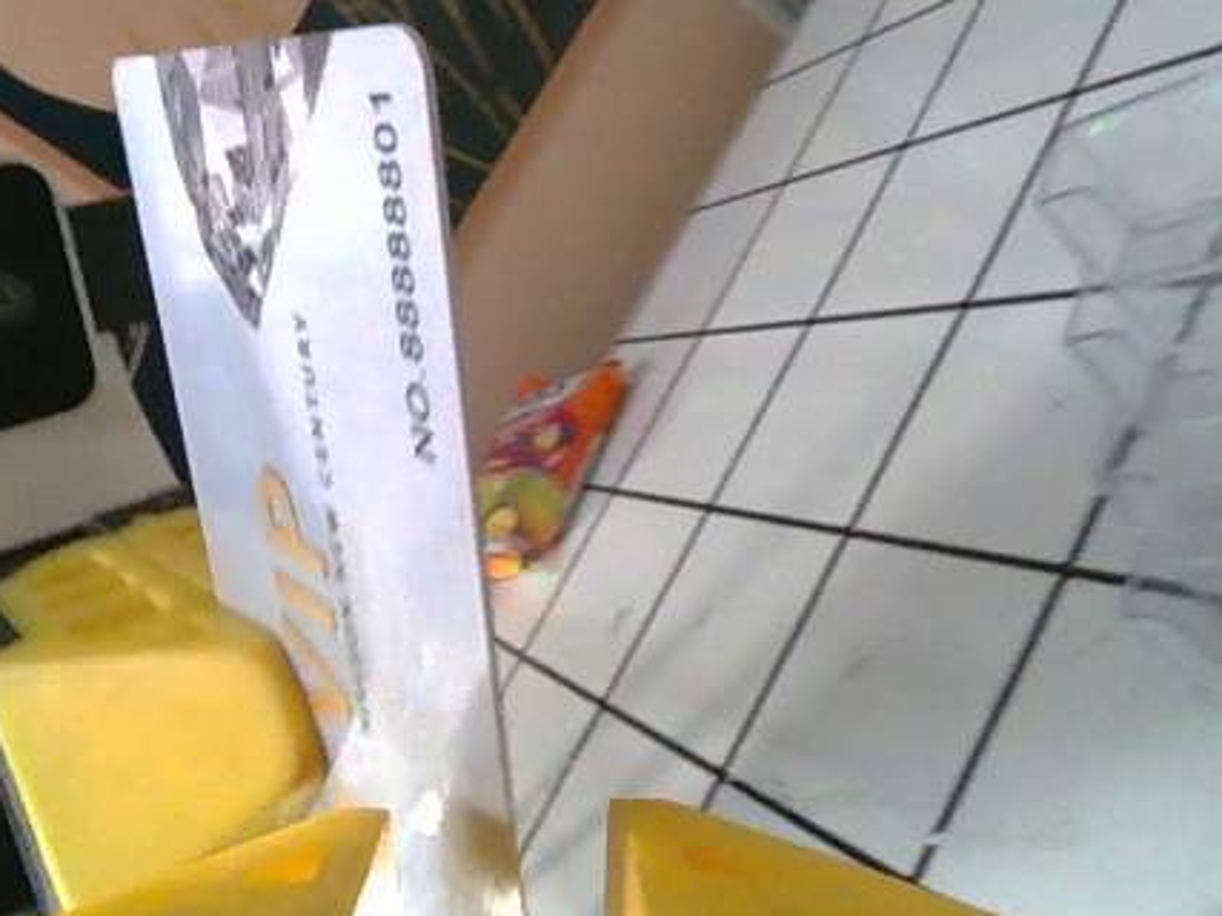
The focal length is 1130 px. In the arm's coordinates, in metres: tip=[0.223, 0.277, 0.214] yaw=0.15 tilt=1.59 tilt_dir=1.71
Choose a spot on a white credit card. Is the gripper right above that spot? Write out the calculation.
White credit card: pixel (284, 156)
Spot straight below the gripper: (496, 864)
Offset right in the image ~ 0.035 m (measured parallel to the ground, though from here the point appears left of the landing spot)
Offset up in the image ~ 0.014 m
Image right, in the arm's axes = (cos(yaw), sin(yaw)) = (cos(0.15), sin(0.15)) = (0.989, 0.149)
Image up, in the arm's axes = (-sin(yaw), cos(yaw)) = (-0.149, 0.989)
Move = offset right * image right + offset up * image up = 0.035 * (0.989, 0.149) + 0.014 * (-0.149, 0.989) = (0.033, 0.019) m
Target = tip + move = (0.223, 0.277) + (0.033, 0.019) = (0.256, 0.296) m
Distance to move = sqrt(0.033**2 + 0.019**2) = 0.038 m
Lined up (within 0.02 m)? 0.038 >= 0.02, so no
